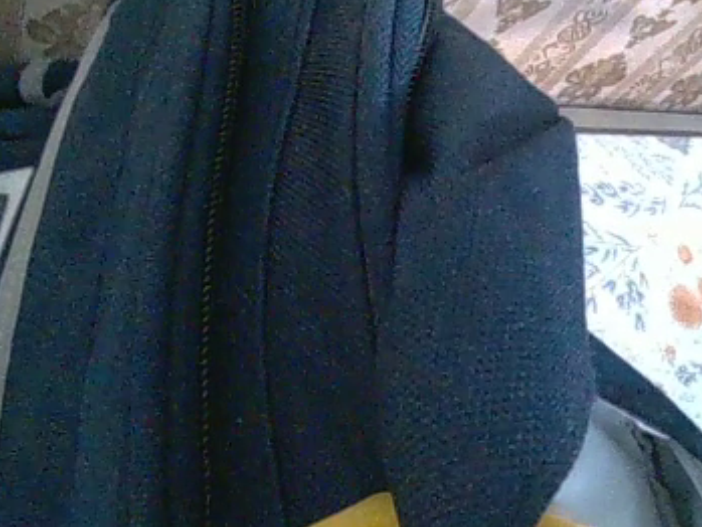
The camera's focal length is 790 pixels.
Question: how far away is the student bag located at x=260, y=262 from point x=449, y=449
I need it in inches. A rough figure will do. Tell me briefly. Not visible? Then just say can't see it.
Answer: Point x=449, y=449 and the student bag located at x=260, y=262 are 2 inches apart.

